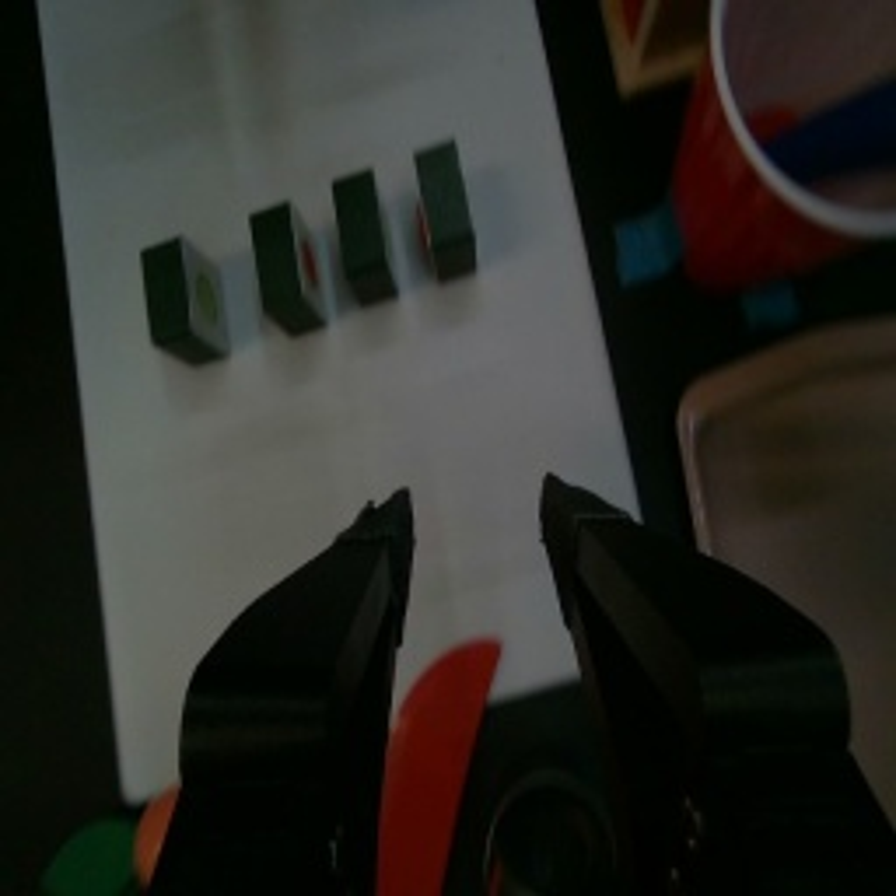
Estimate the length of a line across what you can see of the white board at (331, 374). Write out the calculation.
True size ~ 27.2 cm
Opposite edges: (81, 401), (603, 346)
Apparent size = sqrt((603 - 81)**2 + (401 - 346)**2) = 525 px
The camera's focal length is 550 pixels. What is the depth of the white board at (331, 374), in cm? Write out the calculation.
Distance = focal length * true size / apparent size = 550 * 27.2 / 525 = 28.5 cm
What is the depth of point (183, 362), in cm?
27.5
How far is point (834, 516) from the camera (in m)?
0.251
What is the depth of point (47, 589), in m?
0.281
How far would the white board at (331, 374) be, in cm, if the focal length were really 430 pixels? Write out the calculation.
Distance = focal length * true size / apparent size = 430 * 27.2 / 525 = 22.3 cm
